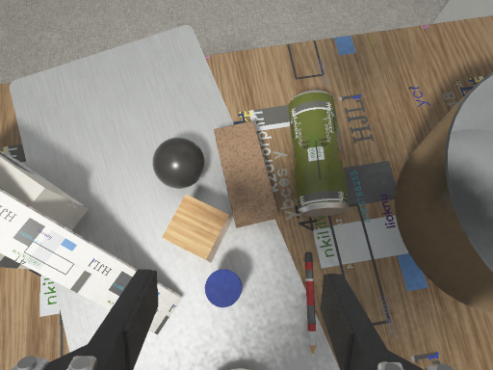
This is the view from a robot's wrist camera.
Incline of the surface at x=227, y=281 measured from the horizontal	0 deg
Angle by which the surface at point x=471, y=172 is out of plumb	90 deg
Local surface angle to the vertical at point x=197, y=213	90 deg
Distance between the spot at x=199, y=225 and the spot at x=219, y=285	61 mm
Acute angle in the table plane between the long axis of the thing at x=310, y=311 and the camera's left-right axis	90 deg
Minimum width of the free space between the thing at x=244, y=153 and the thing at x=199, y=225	4 mm
